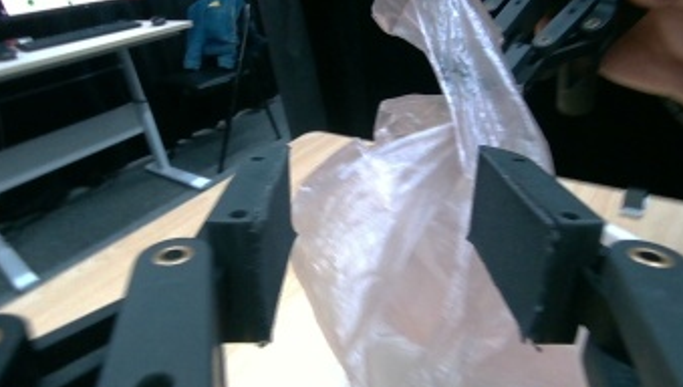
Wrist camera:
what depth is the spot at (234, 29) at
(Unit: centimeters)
214.6 cm

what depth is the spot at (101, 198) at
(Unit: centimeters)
210.7 cm

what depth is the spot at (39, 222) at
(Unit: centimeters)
197.8 cm

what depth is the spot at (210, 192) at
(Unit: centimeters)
65.1 cm

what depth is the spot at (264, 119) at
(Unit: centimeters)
269.6 cm

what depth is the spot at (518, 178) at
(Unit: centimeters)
9.3 cm

